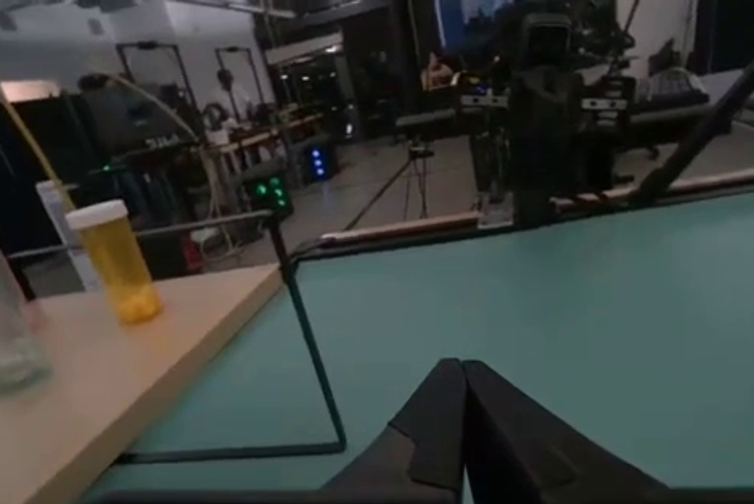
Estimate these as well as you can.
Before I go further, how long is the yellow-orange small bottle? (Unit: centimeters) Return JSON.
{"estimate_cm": 6.5}

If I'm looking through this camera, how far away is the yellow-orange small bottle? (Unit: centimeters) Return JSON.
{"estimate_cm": 26.5}

